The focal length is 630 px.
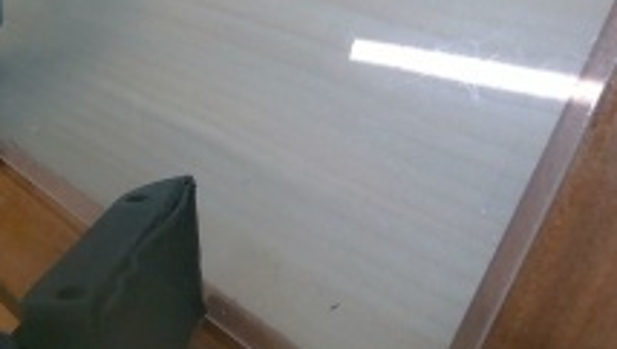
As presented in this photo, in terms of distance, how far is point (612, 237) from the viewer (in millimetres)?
74

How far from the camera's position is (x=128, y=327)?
77mm

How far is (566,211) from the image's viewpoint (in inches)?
3.09

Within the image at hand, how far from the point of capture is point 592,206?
0.252 ft

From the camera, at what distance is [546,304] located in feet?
0.25

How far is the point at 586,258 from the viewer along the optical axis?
0.07m

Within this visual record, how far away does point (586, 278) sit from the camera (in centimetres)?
7.4
